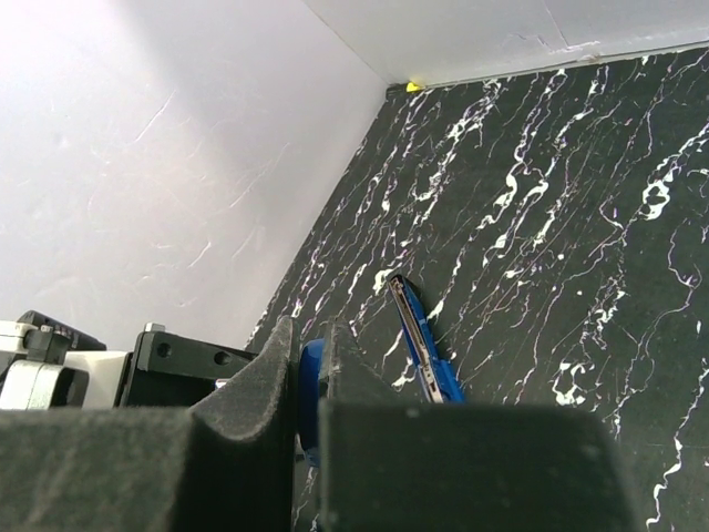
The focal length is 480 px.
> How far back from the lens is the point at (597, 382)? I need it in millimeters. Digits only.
414
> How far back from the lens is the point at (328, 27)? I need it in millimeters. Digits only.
879
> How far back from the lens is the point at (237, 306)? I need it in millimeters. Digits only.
898
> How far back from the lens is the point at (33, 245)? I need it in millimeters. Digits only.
704
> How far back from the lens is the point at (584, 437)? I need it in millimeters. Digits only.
33
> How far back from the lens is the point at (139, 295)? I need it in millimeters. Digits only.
800
